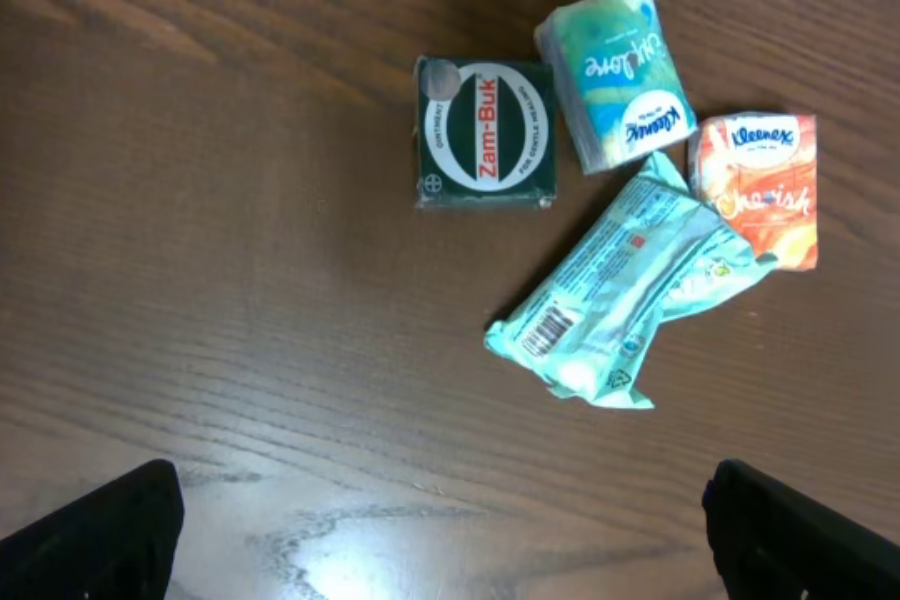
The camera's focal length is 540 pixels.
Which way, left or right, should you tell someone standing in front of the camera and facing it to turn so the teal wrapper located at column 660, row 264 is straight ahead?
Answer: left
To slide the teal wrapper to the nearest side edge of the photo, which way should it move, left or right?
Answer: right
